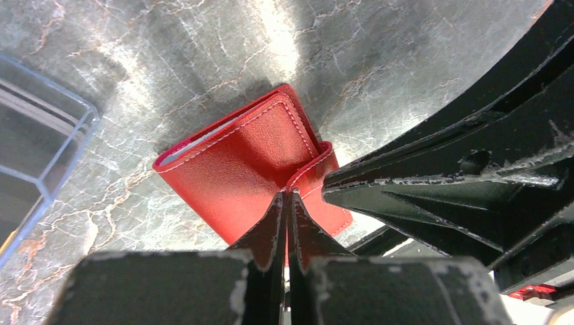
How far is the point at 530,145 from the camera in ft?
0.24

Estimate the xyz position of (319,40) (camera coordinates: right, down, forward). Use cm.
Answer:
(1.3, -6.0, 14.3)

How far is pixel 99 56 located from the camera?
120mm

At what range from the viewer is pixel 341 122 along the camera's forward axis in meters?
0.17

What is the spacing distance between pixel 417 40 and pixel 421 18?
0.01 metres

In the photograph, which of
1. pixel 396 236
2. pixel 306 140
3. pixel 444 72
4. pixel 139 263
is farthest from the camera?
pixel 396 236

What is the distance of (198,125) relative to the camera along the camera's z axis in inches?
5.81

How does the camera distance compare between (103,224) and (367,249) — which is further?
(367,249)

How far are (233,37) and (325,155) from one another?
7.1 centimetres

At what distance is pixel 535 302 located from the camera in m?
0.11

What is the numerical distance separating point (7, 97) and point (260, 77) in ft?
0.32

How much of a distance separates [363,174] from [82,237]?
15.5cm

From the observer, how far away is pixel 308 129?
0.15m

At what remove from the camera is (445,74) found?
17.5cm

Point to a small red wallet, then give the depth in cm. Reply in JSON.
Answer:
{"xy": [244, 172], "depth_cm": 14.3}

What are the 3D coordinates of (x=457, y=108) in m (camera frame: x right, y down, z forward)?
(0.060, -0.020, 0.106)

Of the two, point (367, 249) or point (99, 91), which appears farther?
point (367, 249)

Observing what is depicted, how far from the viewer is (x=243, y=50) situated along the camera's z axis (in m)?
0.14
